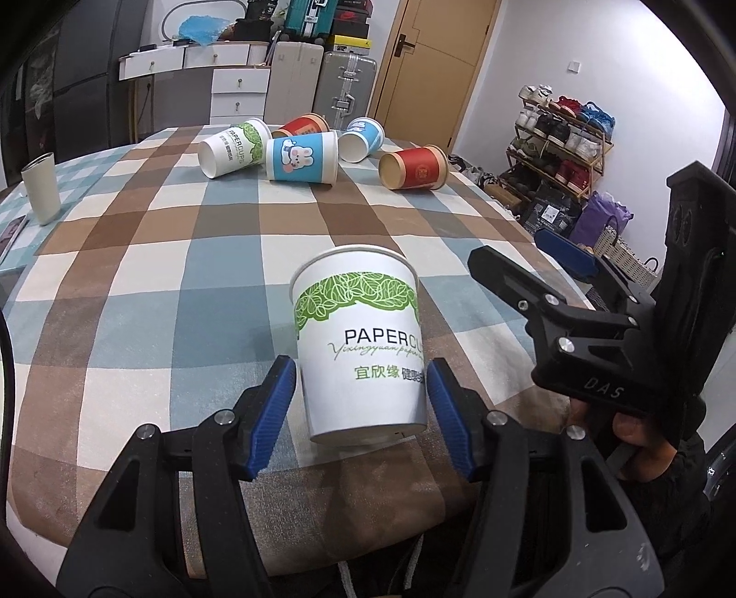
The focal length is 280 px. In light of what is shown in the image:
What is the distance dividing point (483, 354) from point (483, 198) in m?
0.403

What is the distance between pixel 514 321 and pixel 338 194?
246mm

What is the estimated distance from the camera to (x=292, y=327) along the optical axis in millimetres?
177

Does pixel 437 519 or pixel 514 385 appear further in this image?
pixel 514 385

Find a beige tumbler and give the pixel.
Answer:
(42, 189)

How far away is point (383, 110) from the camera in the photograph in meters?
2.196

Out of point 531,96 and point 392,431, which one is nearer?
point 392,431

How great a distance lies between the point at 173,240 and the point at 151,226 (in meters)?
0.041

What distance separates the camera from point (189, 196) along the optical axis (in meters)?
0.260

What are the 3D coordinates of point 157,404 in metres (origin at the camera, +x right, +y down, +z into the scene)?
(-0.108, 0.060, 0.114)

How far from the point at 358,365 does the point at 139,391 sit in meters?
0.126

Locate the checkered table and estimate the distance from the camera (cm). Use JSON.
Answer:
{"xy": [138, 276], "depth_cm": 16.8}

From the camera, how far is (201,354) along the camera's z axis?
0.144 m

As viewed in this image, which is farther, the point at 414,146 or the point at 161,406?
the point at 414,146

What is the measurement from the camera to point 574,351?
7.6 cm

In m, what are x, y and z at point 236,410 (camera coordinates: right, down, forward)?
(-0.039, 0.038, 0.078)

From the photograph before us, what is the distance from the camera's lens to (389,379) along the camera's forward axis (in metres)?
0.097

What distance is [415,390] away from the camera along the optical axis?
0.101 m

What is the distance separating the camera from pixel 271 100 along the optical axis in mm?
1398
